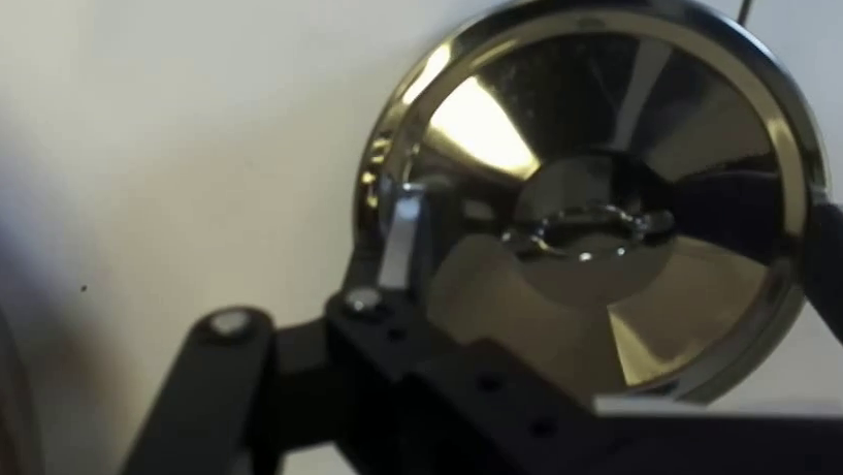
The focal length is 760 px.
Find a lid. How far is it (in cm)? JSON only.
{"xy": [605, 121], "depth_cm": 17.7}
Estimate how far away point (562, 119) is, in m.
0.178
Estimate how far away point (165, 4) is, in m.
0.213
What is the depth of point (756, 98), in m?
0.173
